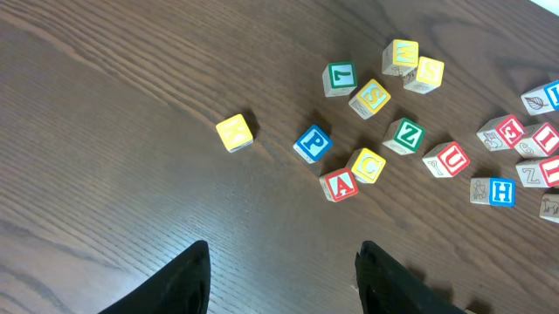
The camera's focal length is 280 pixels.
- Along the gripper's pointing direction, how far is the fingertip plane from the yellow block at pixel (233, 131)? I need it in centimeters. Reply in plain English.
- Around 21.2 centimeters to go.
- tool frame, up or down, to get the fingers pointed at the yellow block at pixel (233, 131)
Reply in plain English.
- Move down.
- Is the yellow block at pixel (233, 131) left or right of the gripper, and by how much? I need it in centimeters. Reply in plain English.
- It's 5.1 centimeters left.
